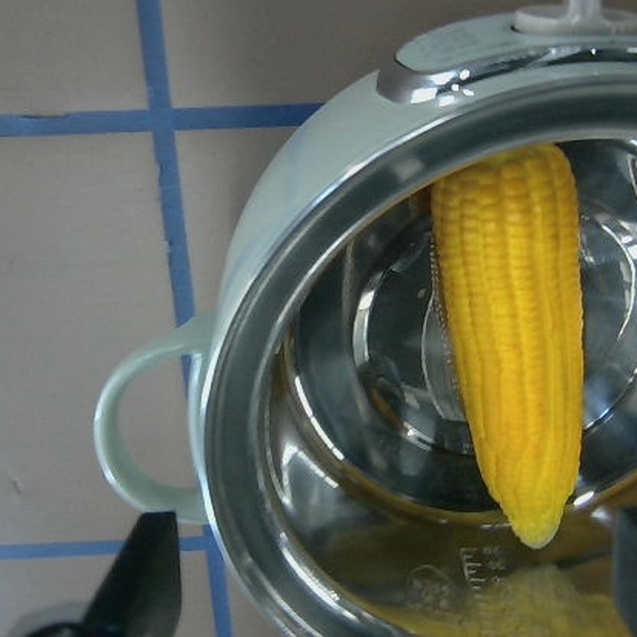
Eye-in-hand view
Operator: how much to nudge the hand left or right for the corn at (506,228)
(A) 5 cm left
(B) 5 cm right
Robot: (B) 5 cm right
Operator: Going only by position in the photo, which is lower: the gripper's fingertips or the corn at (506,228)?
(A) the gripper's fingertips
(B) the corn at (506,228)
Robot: (A) the gripper's fingertips
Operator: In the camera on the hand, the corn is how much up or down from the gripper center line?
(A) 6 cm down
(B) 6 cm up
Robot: (B) 6 cm up
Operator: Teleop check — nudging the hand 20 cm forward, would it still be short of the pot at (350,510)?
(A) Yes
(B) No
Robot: (B) No
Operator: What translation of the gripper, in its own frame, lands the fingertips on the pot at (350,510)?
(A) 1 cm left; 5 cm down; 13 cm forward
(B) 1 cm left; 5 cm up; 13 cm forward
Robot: (A) 1 cm left; 5 cm down; 13 cm forward
